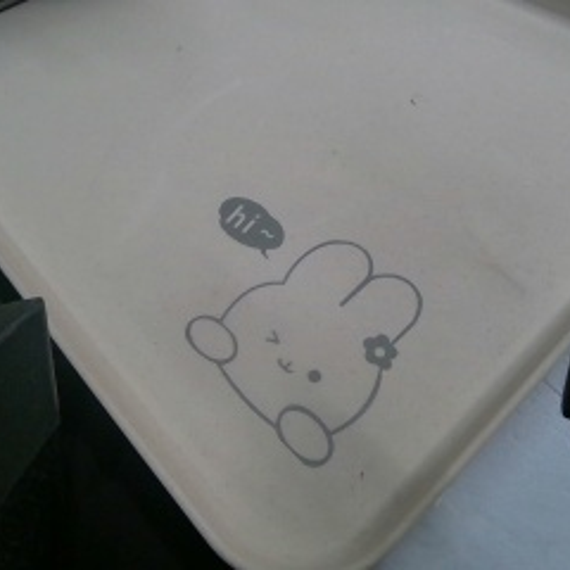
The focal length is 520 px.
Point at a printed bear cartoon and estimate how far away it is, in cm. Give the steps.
Location: (305, 336)
Endpoints: (246, 403), (382, 274)
Size in pixels = sqrt((382 - 246)^2 + (403 - 274)^2) = 187 px
Physical size: about 6.7 cm
Depth = focal length * physical size / size in pixels = 520 * 6.7 / 187 = 18.6 cm
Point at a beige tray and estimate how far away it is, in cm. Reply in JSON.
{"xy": [293, 188], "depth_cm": 21.3}
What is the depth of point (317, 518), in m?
0.15
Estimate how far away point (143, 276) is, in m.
0.20
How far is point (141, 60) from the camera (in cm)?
26.8
